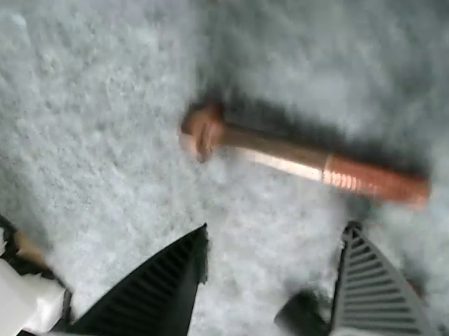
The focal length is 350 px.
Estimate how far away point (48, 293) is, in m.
0.232
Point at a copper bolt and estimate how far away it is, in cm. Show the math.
Pixel: (205, 133)
Opposite edges: (183, 123), (402, 202)
Apparent span = sqrt((402 - 183)**2 + (202 - 123)**2) = 233 px
True span ~ 7.7 cm
Depth = focal length * true span / apparent span = 350 * 7.7 / 233 = 11.6 cm
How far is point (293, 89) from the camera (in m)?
0.107
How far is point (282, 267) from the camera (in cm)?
15.2
